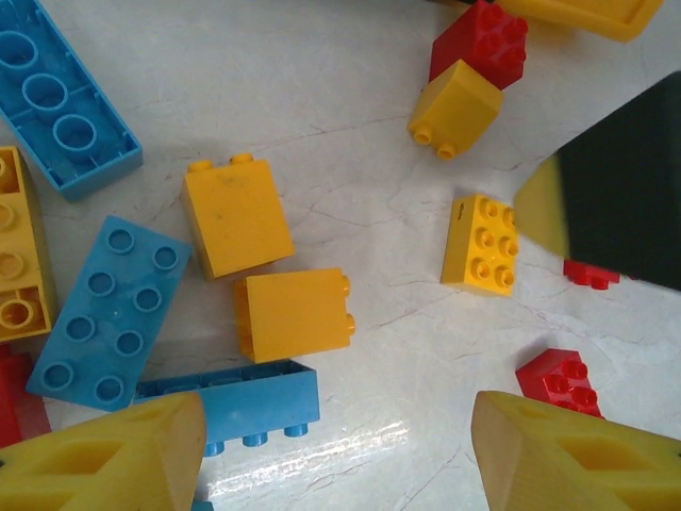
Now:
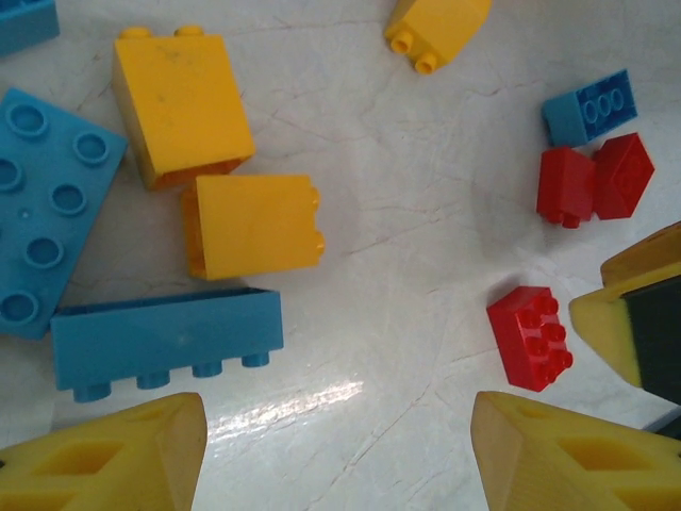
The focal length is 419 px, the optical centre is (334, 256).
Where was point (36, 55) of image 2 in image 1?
[125, 180]
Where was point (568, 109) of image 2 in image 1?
hidden
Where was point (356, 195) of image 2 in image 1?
[386, 272]
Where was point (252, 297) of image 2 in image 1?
[292, 376]
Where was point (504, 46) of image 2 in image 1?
[523, 123]
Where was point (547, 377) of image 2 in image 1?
hidden
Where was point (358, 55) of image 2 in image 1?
[384, 149]
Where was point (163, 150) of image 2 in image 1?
[220, 258]
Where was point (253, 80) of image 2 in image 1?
[294, 180]
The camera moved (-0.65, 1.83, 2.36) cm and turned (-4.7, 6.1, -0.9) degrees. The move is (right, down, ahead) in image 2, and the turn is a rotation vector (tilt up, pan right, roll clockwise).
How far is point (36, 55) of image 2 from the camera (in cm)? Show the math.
In image 1: (125, 180)
Lens distortion: small
With the camera's turn undone = (125, 180) rotated by (4.7, -6.1, 0.9) degrees = (63, 134)
Shift in y = 134 - 55 = 79 px
Pixels from centre = 134 - 256 = -122 px
Depth = (focal length × move down - pixels from centre × move ahead) / shift = (419 × 1.83 - (-122) × 2.36) / 79 = (766.77 - (-287.92)) / 79 = 1054.69 / 79 = 13.4 cm
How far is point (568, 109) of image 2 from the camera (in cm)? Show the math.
In image 1: hidden, so can't triangulate
Depth ≈ 23.8 cm
